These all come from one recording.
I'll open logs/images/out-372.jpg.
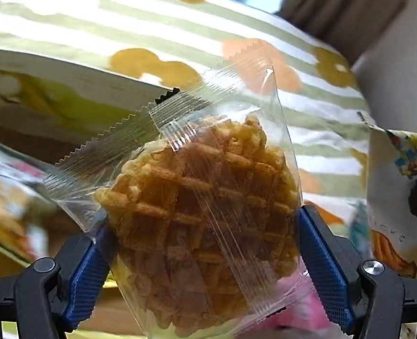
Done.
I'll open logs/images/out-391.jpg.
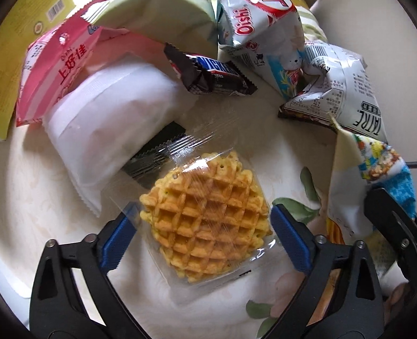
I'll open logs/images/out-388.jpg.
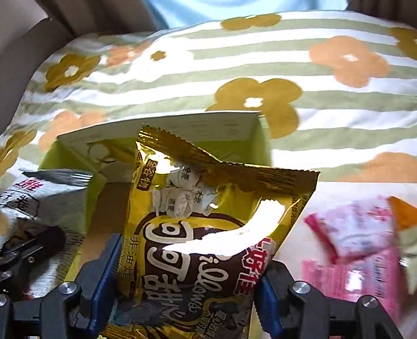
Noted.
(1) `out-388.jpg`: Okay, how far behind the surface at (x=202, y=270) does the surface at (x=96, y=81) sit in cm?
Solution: ~88.8 cm
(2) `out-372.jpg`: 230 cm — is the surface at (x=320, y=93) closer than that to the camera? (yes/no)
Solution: Yes
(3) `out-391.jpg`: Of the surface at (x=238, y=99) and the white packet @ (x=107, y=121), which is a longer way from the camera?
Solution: The surface at (x=238, y=99)
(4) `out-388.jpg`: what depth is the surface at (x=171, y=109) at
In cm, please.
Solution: ~77.5 cm
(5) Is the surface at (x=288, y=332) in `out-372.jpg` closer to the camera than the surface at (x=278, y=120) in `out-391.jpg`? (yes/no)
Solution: No
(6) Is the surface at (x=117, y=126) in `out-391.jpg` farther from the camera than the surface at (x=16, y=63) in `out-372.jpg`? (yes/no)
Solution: No
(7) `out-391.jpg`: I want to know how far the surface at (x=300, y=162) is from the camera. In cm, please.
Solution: ~11.7 cm
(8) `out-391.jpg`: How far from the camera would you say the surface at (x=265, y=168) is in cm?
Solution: ~11.3 cm
